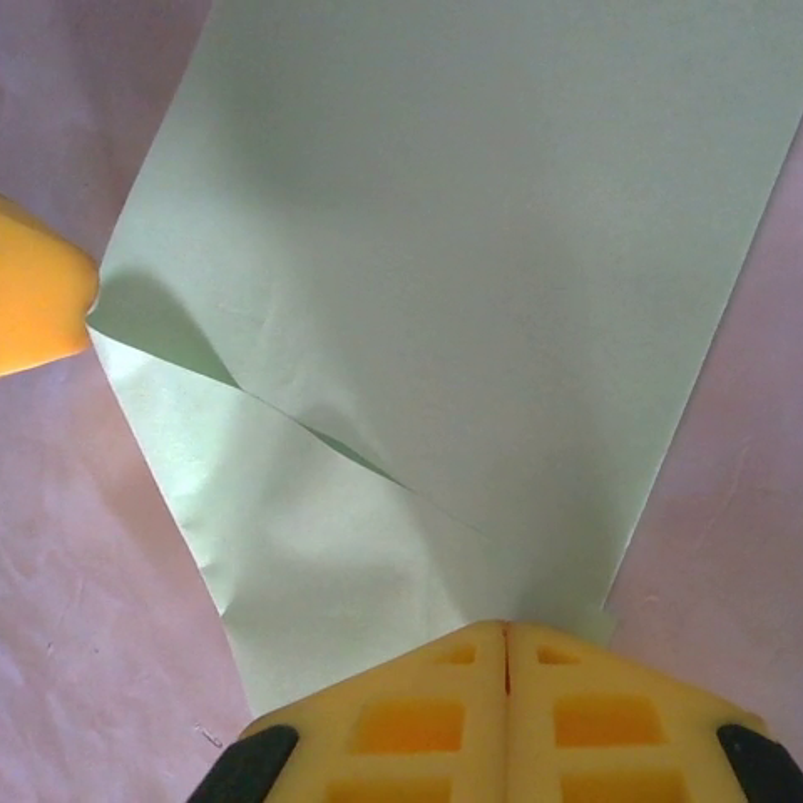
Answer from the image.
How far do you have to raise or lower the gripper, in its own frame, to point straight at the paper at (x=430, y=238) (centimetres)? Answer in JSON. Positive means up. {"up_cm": 5.3}
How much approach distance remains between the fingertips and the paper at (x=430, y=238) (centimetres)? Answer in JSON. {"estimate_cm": 3.1}
